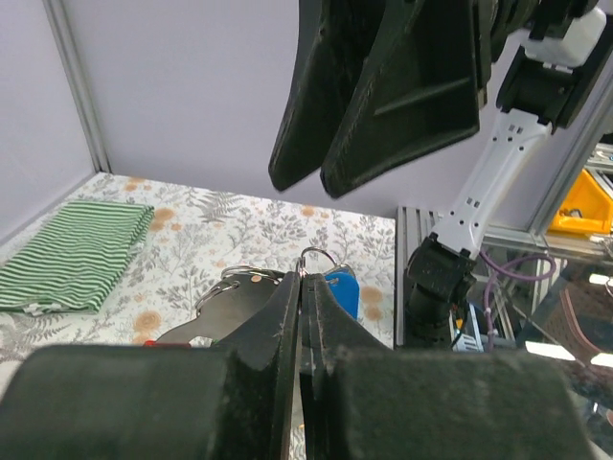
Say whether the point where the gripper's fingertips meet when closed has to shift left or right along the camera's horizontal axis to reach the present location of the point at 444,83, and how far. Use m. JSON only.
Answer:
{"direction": "right", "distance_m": 0.062}

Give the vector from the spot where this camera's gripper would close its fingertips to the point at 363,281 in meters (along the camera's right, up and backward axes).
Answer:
(0.100, -0.062, -0.506)

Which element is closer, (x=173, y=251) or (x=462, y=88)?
(x=462, y=88)

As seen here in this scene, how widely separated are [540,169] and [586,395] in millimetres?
424

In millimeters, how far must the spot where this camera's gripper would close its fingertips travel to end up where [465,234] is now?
399

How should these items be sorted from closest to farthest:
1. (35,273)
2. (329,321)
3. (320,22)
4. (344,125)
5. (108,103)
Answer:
(329,321) < (344,125) < (320,22) < (35,273) < (108,103)

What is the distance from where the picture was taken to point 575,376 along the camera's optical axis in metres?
0.532

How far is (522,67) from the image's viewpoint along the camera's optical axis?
45.0cm

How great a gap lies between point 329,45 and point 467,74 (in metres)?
0.063

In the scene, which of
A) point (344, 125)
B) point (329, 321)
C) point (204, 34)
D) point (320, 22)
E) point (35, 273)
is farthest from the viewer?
point (204, 34)

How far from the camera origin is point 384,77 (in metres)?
0.141

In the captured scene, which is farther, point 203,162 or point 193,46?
point 203,162

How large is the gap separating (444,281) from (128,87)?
0.752m

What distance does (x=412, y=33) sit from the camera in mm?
143

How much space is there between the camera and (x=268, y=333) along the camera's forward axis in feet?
0.278

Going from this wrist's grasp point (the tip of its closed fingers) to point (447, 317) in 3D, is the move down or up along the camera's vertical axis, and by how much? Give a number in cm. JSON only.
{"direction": "down", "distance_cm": 10.7}

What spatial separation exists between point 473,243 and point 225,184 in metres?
0.606

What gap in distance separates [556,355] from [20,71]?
40.85 inches

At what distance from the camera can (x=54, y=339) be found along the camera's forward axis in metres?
0.520

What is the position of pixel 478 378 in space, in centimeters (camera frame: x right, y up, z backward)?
(1.5, -1.2, -3.2)

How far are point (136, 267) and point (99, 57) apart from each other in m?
0.470

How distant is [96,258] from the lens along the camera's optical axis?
2.078ft

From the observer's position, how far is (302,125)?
0.169 meters

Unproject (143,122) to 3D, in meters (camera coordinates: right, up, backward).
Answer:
(-0.378, 0.257, -0.843)

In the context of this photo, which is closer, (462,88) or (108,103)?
(462,88)

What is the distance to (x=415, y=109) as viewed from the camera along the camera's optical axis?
0.157 metres

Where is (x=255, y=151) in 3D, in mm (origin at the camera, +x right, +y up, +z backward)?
(-120, 187, -836)
